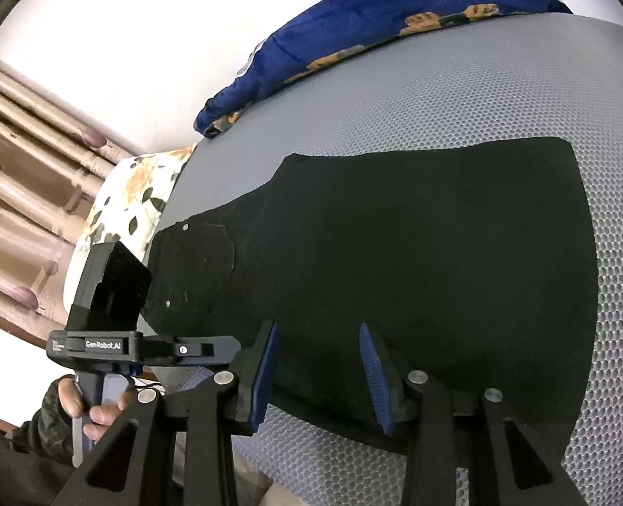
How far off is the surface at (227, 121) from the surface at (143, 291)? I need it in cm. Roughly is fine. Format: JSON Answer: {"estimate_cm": 49}
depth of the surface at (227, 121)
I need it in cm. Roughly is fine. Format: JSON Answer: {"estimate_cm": 56}
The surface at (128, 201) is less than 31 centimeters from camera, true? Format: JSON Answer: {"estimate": false}
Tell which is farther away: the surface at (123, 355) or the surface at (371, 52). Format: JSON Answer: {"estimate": "surface at (371, 52)"}
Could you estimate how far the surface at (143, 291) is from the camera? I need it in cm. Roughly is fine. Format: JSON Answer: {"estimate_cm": 22}
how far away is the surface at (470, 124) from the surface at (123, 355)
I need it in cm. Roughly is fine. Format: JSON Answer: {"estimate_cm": 31}
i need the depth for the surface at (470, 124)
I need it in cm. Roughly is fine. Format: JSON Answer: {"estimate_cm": 18}
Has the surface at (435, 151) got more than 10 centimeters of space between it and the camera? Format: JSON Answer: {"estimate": true}
